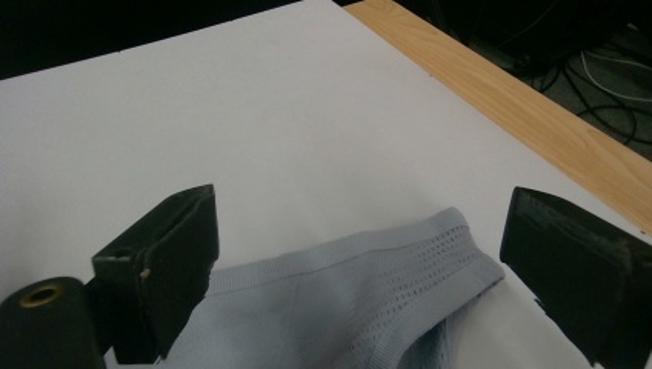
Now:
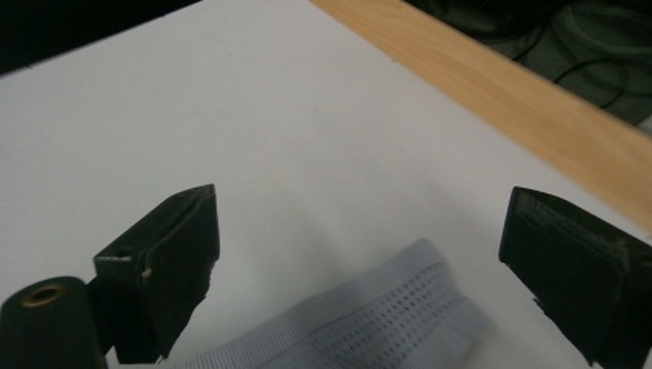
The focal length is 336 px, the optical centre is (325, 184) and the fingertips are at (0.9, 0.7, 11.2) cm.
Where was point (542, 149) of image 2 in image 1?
[552, 161]
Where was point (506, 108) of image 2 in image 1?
[524, 125]
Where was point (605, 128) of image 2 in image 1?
[608, 149]
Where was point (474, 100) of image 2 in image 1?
[496, 116]
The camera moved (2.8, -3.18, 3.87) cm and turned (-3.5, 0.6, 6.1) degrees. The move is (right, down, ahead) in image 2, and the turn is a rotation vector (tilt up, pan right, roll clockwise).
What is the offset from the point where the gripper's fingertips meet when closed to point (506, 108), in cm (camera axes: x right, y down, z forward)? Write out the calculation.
Same point in image 1: (524, 125)
Lens distortion: small
Without the rotation = (524, 125) rotated by (3.5, -0.6, -6.1) degrees = (514, 83)
Shift in y = 83 - 108 = -25 px
Pixels from centre = 83 - 184 = -101 px
Depth = (focal length · move down - pixels from centre · move ahead) / shift = (336 · (-3.18) - (-101) · 3.87) / (-25) = (-1068.48 - (-390.87)) / (-25) = -677.61 / (-25) = 27.1 cm
Right of the camera ≈ 14.7 cm
Down from the camera ≈ -6.2 cm
Offset = (right, down, depth) - fingertips = (14.7, -6.2, 27.1) - (0.9, 0.7, 11.2) = (13.8, -6.9, 15.9) cm
Would closing now pinch that exact spot? no
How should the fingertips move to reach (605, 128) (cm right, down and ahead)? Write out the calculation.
Same point in image 1: (608, 149)
Lens distortion: small
Without the rotation = (608, 149) rotated by (3.5, -0.6, -6.1) degrees = (599, 99)
Shift in y = 99 - 128 = -29 px
Pixels from centre = 99 - 184 = -85 px
Depth = (focal length · move down - pixels from centre · move ahead) / shift = (336 · (-3.18) - (-85) · 3.87) / (-29) = (-1068.48 - (-328.95)) / (-29) = -739.53 / (-29) = 25.5 cm
Right of the camera ≈ 21.5 cm
Down from the camera ≈ -4.3 cm
Offset = (right, down, depth) - fingertips = (21.5, -4.3, 25.5) - (0.9, 0.7, 11.2) = (20.6, -5.0, 14.3) cm
Would closing now pinch that exact spot? no
